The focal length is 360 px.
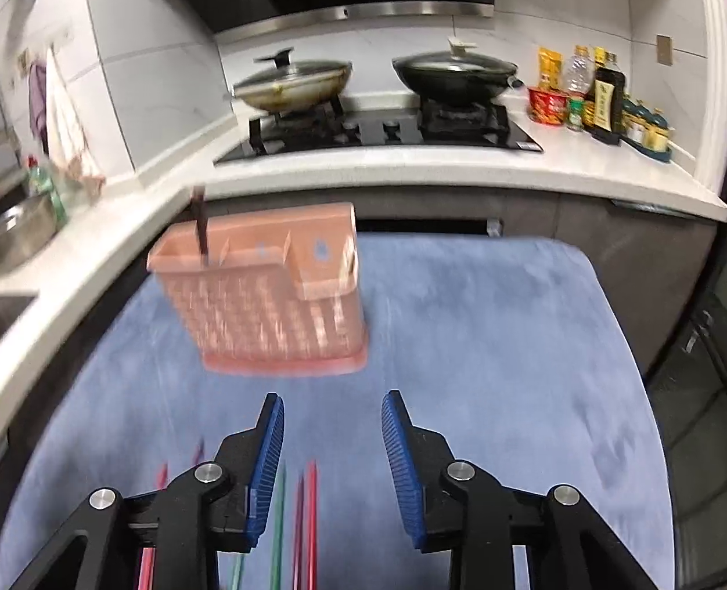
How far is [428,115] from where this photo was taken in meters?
0.828

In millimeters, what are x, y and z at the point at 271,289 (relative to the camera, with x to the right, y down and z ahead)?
(-74, -5, 285)

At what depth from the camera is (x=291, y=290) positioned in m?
0.287

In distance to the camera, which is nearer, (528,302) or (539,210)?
(528,302)

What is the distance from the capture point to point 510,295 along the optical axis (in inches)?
16.24

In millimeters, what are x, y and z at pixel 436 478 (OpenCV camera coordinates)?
(19, 44, 78)

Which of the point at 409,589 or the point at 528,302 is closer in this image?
the point at 409,589

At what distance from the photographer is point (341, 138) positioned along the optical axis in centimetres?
78.5

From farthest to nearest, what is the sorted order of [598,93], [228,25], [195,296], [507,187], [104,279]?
[228,25] → [598,93] → [507,187] → [104,279] → [195,296]

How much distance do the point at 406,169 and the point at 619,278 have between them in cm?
57.9

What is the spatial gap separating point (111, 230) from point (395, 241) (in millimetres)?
541

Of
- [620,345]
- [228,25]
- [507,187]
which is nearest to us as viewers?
[620,345]

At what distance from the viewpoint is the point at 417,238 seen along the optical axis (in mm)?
521

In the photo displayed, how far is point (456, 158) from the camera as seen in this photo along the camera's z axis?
0.638m

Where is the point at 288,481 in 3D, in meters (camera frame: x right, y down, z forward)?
(-0.060, 0.155, 0.266)

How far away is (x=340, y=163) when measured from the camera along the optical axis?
0.655 meters

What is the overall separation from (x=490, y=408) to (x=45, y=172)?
1154 millimetres

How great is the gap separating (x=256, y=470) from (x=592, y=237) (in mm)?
809

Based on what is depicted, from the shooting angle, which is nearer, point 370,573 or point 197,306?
point 370,573

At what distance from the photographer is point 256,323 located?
31.2 cm

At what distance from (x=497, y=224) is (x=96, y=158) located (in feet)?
3.116

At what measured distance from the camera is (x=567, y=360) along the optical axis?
0.332 meters

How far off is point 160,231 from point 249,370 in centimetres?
44.8
